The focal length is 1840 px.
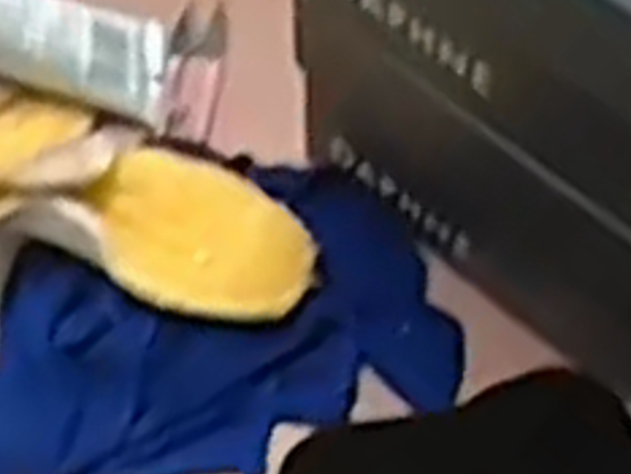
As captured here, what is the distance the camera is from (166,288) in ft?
2.185

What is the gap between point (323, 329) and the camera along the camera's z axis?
2.222ft

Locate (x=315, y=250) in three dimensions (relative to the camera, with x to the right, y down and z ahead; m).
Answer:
(0.000, 0.005, 0.689)

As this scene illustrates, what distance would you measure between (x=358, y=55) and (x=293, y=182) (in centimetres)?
7.5

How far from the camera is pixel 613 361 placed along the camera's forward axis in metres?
0.676

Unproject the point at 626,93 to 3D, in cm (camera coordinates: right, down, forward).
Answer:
(9.3, -4.3, 55.1)

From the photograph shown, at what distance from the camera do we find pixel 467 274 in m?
0.708

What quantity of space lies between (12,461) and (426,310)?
163 mm

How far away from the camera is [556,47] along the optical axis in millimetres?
562

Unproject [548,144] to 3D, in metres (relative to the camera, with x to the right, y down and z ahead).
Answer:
(0.077, -0.031, 0.611)

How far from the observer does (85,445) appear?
2.172ft

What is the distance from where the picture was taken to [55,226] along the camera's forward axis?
676 millimetres

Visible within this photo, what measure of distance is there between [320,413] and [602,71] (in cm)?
18.6

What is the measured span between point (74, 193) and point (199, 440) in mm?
100

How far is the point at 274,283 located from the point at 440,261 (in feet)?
0.242

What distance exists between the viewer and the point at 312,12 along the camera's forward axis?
2.202 ft

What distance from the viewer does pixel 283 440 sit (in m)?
0.671

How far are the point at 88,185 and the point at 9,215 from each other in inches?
1.20
